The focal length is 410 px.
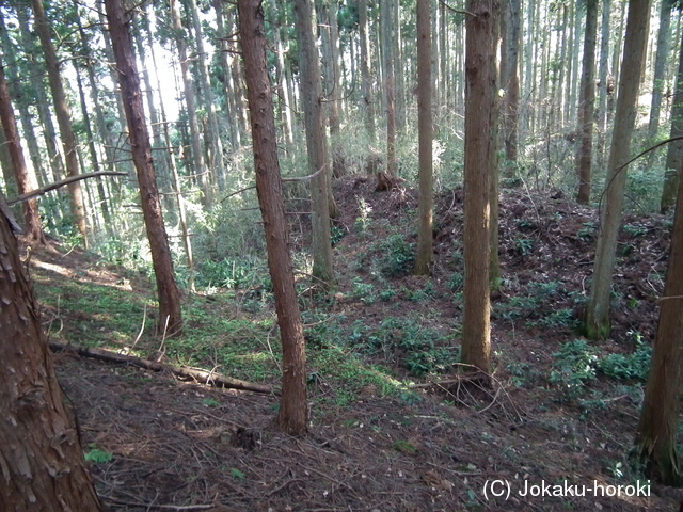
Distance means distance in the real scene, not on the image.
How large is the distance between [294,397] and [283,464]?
0.54 m

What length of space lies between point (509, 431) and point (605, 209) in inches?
166

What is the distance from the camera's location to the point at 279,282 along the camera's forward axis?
3.40 meters

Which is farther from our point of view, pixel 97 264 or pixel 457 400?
pixel 97 264

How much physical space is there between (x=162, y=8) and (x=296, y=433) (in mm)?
25570

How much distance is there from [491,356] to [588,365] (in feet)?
4.76

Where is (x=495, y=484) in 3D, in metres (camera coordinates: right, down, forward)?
(1.45, 2.15, 3.87)

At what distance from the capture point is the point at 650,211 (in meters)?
9.67

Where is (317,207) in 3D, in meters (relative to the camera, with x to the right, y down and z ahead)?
(-0.53, -1.06, 9.04)

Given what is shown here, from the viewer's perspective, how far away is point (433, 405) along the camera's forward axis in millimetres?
5156

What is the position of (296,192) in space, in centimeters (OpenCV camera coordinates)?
(-165, -232, 1504)

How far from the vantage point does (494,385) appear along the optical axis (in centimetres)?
559

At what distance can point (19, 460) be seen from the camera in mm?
1727

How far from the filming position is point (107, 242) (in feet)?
40.4

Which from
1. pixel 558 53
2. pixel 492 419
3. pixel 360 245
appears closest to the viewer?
pixel 492 419

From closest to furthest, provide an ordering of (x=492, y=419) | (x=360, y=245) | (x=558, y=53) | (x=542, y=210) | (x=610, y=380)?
1. (x=492, y=419)
2. (x=610, y=380)
3. (x=542, y=210)
4. (x=360, y=245)
5. (x=558, y=53)

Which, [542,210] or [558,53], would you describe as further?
[558,53]

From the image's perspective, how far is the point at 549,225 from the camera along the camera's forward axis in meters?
9.64

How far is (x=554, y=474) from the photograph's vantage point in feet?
13.7

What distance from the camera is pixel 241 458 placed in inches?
136

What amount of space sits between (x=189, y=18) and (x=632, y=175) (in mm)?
23260

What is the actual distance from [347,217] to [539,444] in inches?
413

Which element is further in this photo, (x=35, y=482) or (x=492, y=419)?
(x=492, y=419)
